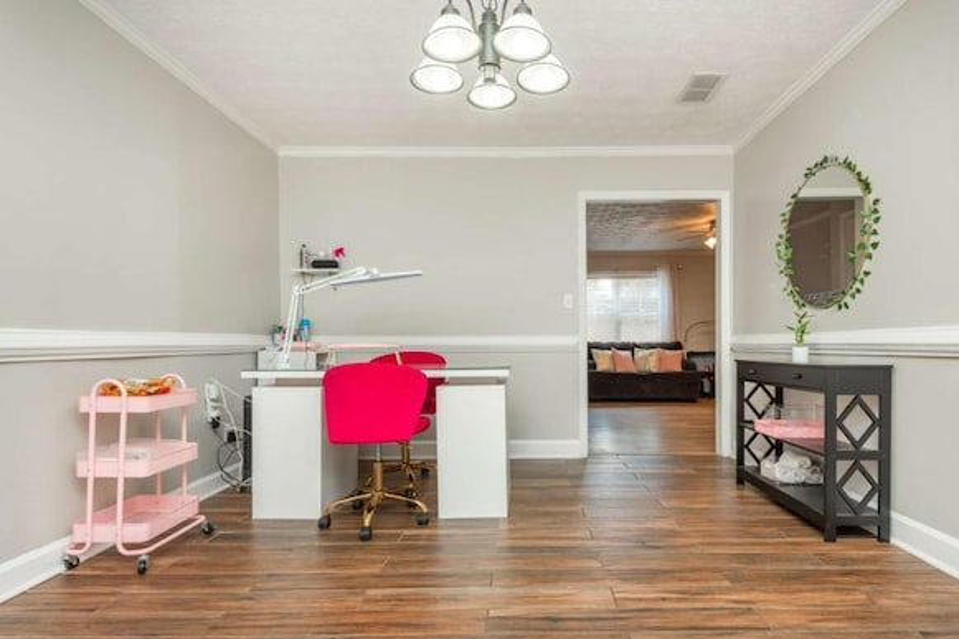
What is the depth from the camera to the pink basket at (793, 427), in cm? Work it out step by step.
Edges: (753, 428), (824, 430)
Actual span across the line of sight ≈ 37.1 cm
Span in pixels = sqrt((824 - 753)^2 + (430 - 428)^2) = 71 px
Focal length ≈ 550 px
Depth = focal length * actual span / span in pixels = 550 * 37.1 / 71 = 287.4 cm
